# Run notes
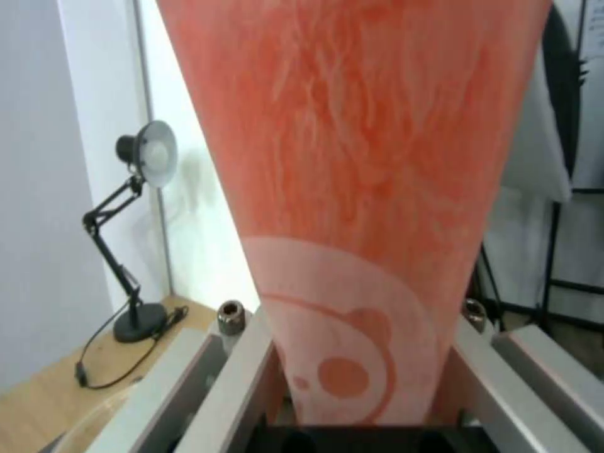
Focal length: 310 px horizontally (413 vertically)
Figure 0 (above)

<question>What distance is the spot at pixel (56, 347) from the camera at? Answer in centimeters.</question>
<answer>111.6 cm</answer>
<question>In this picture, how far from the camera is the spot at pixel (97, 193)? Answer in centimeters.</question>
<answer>116.4 cm</answer>
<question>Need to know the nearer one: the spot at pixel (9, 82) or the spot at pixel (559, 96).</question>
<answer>the spot at pixel (9, 82)</answer>
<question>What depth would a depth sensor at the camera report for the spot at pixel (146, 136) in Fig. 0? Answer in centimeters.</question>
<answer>70.3 cm</answer>
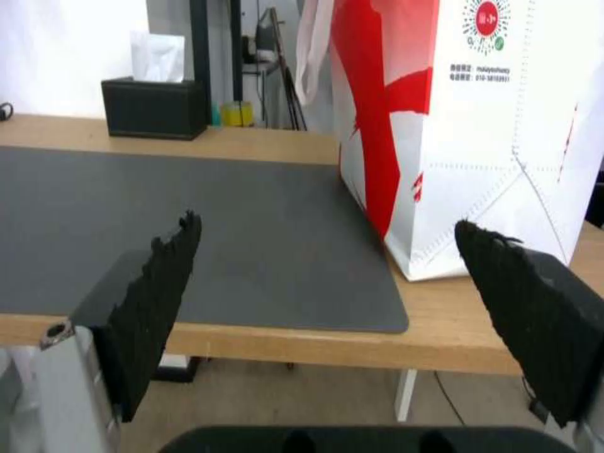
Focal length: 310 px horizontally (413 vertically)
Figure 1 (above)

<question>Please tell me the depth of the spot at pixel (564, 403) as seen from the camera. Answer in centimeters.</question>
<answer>7.9 cm</answer>
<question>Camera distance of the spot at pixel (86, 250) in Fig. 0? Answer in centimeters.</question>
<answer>116.8 cm</answer>
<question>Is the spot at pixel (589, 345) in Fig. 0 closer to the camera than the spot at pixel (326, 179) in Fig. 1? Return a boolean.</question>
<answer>false</answer>
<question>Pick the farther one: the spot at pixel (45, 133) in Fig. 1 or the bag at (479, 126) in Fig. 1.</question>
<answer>the spot at pixel (45, 133) in Fig. 1</answer>
